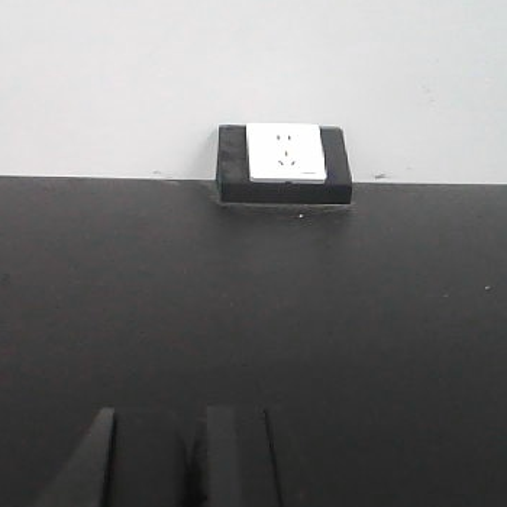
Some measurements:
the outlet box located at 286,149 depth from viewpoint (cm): 80.5
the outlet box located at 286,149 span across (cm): 8.4
